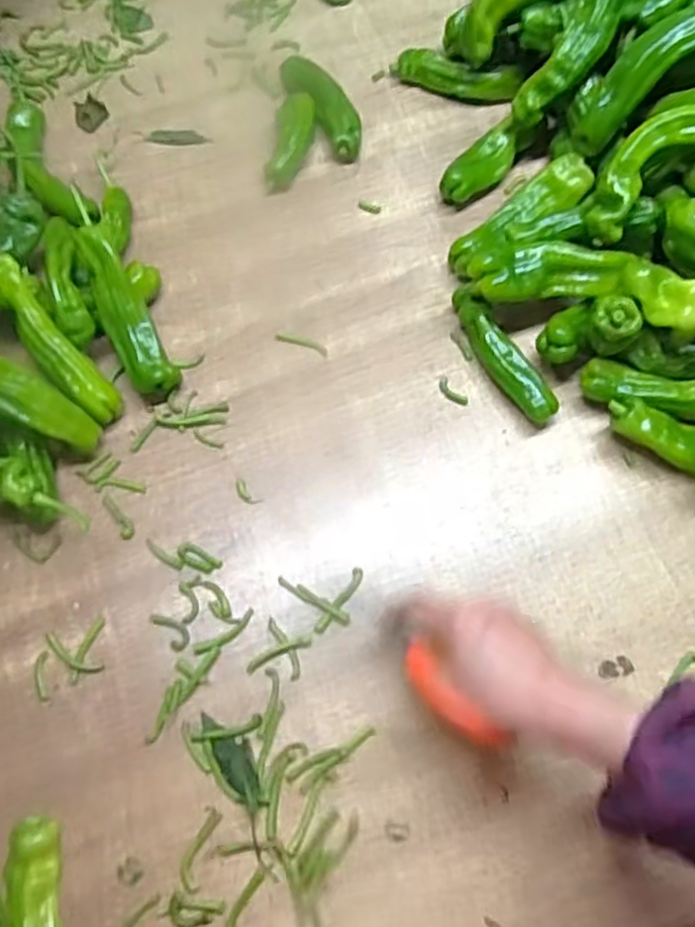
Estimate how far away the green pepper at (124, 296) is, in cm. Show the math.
Opposite edges: (72, 187), (168, 396)
True span: about 19.2 cm
Span in pixels = sqrt((168 - 72)^2 + (396 - 187)^2) = 230 px
Focal length: about 720 px
Distance from the camera = focal length * true span / span in pixels = 720 * 19.2 / 230 = 60.1 cm
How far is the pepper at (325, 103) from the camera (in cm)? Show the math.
Opposite edges: (287, 58), (359, 152)
True span: about 11.9 cm
Span in pixels = sqrt((359 - 287)^2 + (152 - 58)^2) = 118 px
Distance from the camera = focal length * true span / span in pixels = 720 * 11.9 / 118 = 72.6 cm
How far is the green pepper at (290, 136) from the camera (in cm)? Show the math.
Opposite edges: (302, 92), (282, 191)
True span: about 9.9 cm
Span in pixels = sqrt((302 - 282)^2 + (191 - 92)^2) = 101 px
Distance from the camera = focal length * true span / span in pixels = 720 * 9.9 / 101 = 70.6 cm
